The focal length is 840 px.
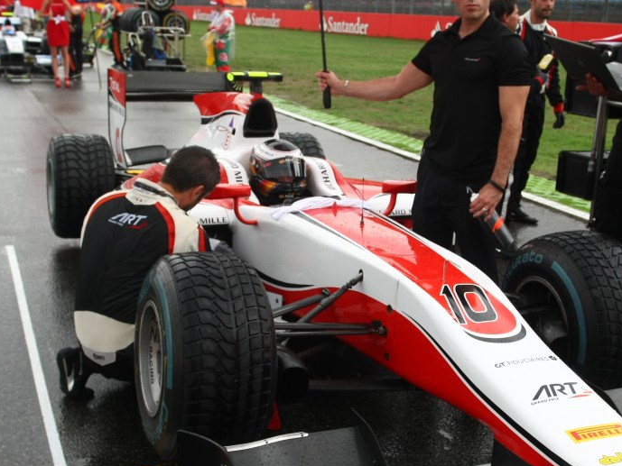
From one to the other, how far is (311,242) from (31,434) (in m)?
1.52

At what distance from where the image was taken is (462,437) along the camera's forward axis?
376 cm

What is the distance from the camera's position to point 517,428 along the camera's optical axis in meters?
2.68

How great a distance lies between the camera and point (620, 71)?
14.9 ft

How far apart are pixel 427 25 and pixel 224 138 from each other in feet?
89.7

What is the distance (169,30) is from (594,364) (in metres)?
11.6

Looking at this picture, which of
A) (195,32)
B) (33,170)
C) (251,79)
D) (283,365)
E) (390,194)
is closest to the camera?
(283,365)

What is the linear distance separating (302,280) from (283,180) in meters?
0.81

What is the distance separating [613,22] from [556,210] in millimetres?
17487

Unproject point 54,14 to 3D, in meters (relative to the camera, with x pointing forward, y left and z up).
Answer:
(18.15, 5.39, 4.59)

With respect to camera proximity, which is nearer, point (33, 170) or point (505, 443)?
point (505, 443)

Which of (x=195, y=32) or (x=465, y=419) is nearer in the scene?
(x=465, y=419)

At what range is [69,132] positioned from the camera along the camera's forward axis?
12.7 meters

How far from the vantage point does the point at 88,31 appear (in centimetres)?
3881

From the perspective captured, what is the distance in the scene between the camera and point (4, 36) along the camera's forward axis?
20526 millimetres

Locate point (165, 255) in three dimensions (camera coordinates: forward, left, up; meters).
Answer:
(3.59, 0.62, -0.10)

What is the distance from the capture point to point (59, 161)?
609 cm

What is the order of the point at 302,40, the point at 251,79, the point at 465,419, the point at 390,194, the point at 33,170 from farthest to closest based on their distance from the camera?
1. the point at 302,40
2. the point at 33,170
3. the point at 251,79
4. the point at 390,194
5. the point at 465,419

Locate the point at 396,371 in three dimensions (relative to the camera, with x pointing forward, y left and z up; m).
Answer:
(3.41, -0.35, -0.57)

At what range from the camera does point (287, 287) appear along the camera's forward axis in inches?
159

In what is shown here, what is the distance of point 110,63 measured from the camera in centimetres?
2542

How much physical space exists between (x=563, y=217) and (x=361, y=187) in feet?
10.5

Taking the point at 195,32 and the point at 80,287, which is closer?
the point at 80,287
